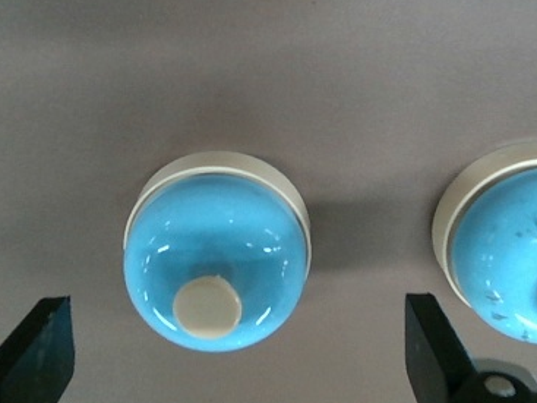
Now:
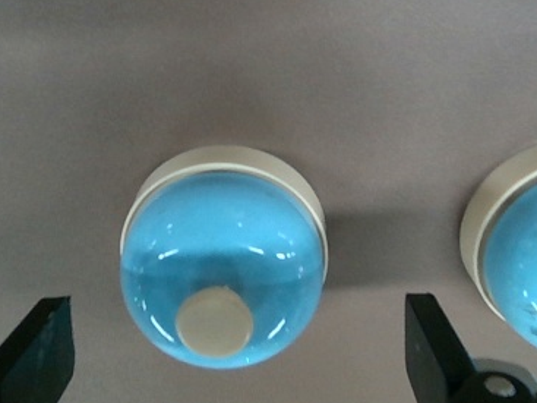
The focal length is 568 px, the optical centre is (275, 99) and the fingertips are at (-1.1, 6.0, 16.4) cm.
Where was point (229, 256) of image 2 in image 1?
[221, 250]
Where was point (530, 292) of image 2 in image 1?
[491, 281]
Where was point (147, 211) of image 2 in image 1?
[147, 210]
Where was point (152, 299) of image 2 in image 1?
[153, 289]
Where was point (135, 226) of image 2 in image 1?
[137, 223]
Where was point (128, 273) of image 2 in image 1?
[130, 266]
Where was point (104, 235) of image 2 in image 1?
[109, 232]
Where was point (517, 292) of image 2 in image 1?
[480, 281]
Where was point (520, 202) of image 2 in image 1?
[481, 200]
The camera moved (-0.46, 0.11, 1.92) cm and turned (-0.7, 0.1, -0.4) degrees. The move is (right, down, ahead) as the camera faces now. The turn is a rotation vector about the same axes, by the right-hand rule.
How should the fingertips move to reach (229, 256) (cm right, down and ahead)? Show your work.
Same point in image 1: (221, 250)
Lens distortion: small
With the camera's turn undone = (221, 250) rotated by (0.7, -0.1, 0.4) degrees = (219, 242)
Disparity in y = 242 - 256 = -14 px
Pixels from centre = 242 - 99 = 143 px
Depth = (focal length * move down - pixels from centre * move ahead) / disparity = (568 * 0.11 - 143 * 1.92) / (-14) = (62.48 - 274.56) / (-14) = -212.08 / (-14) = 15.1 cm
Right of the camera = (x - centre x) * depth / focal length = (229 - 275) * 15.1 / 568 = -1.2 cm
Down from the camera = (y - centre y) * depth / focal length = (256 - 99) * 15.1 / 568 = 4.2 cm
From the fingertips = (right, down, depth) - fingertips = (-1.2, 4.2, 15.1) - (-1.1, 6.0, 16.4) = (-0.1, -1.8, -1.3) cm
Between the fingers? no
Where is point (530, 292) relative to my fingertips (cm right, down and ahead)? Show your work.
Same point in image 1: (491, 281)
Lens distortion: small
With the camera's turn undone = (491, 281) rotated by (0.7, -0.1, 0.4) degrees = (488, 275)
Disparity in x = 488 - 530 = -42 px
Pixels from centre = 488 - 275 = 213 px
Depth = (focal length * move right - pixels from centre * move ahead) / disparity = (568 * (-0.46) - 213 * 1.92) / (-42) = (-261.28 - 408.96) / (-42) = -670.24 / (-42) = 16.0 cm
Right of the camera = (x - centre x) * depth / focal length = (530 - 275) * 16.0 / 568 = 7.2 cm
Down from the camera = (y - centre y) * depth / focal length = (292 - 99) * 16.0 / 568 = 5.4 cm
From the fingertips = (right, down, depth) - fingertips = (7.2, 5.4, 16.0) - (-1.1, 6.0, 16.4) = (8.3, -0.6, -0.4) cm
Between the fingers? no
